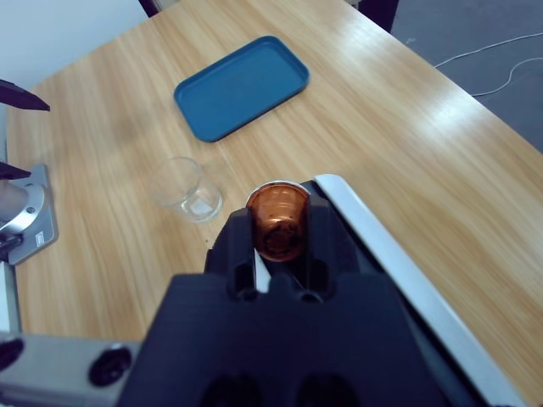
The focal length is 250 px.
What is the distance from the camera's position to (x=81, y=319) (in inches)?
14.64

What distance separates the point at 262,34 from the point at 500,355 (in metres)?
0.661

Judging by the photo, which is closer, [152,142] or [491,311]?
[491,311]

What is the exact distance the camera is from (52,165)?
49.9 centimetres

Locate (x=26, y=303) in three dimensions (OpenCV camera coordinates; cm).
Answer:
(-41.1, 14.5, 39.8)

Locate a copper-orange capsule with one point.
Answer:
[278, 220]

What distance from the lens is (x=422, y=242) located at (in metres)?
0.329

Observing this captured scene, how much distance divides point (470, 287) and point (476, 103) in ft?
0.937

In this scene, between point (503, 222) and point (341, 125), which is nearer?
point (503, 222)

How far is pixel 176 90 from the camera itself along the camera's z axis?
494 mm

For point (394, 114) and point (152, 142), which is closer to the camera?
point (394, 114)

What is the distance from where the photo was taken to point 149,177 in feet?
1.460

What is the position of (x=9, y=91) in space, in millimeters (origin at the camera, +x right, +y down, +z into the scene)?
(-307, -142, 272)

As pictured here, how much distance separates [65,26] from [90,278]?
0.639 meters

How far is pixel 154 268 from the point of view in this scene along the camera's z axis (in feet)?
1.252

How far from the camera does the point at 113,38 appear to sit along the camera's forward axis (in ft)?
2.056

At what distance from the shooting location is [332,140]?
40.8 cm

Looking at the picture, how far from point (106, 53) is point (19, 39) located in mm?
201
